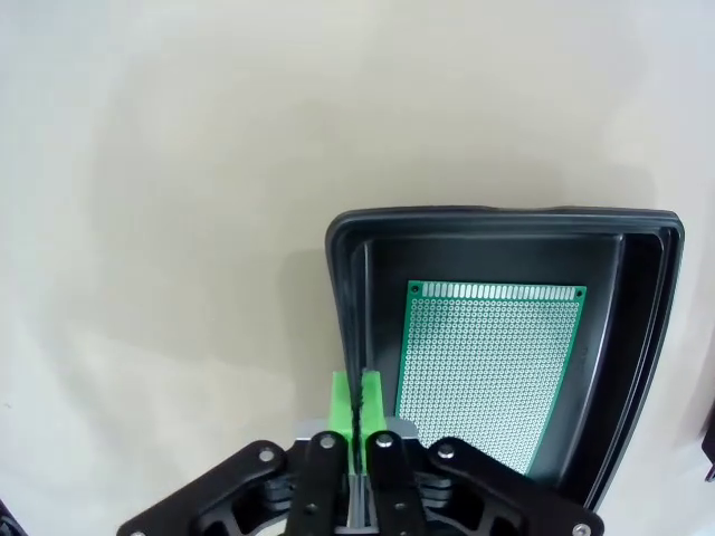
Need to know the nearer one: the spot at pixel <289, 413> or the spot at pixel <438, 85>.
The spot at pixel <438, 85>, it seems.
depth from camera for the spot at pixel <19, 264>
It's about 14.7 cm away.
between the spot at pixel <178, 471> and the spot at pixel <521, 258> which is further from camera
I think the spot at pixel <178, 471>.
